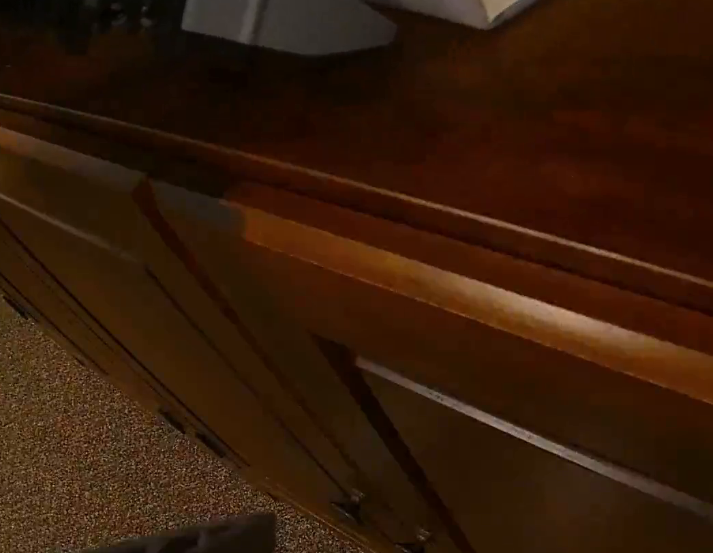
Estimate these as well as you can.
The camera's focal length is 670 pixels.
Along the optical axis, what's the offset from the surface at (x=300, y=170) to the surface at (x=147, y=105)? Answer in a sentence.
With the surface at (x=300, y=170) set to zero depth, the surface at (x=147, y=105) sits at 7.0 cm.

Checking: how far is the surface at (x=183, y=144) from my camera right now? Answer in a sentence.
Seen from the camera, the surface at (x=183, y=144) lies at a depth of 26.4 cm.

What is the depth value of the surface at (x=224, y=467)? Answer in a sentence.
From the viewpoint of this photo, the surface at (x=224, y=467) is 110.7 cm away.

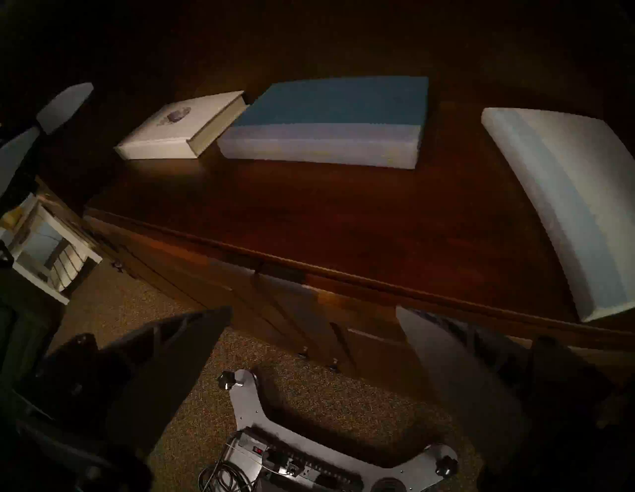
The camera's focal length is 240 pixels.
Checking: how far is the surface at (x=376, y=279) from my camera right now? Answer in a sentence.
Seen from the camera, the surface at (x=376, y=279) lies at a depth of 17.5 cm.

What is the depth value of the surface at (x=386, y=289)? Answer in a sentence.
From the viewpoint of this photo, the surface at (x=386, y=289) is 17.3 cm away.

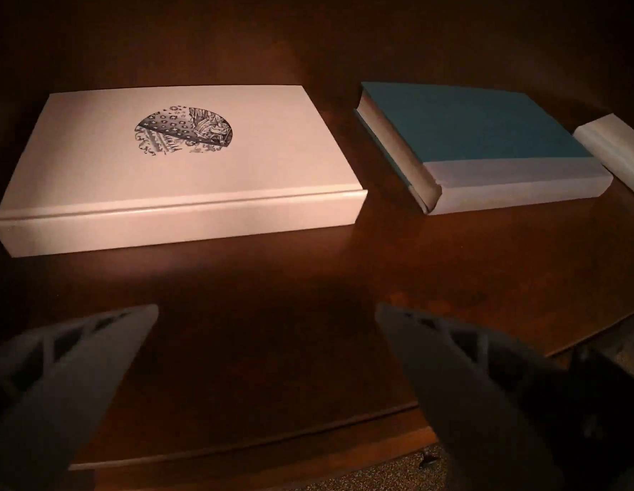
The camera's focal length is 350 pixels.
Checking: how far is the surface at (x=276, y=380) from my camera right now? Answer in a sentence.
Seen from the camera, the surface at (x=276, y=380) lies at a depth of 17.9 cm.

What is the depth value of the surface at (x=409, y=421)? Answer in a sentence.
From the viewpoint of this photo, the surface at (x=409, y=421) is 18.7 cm away.

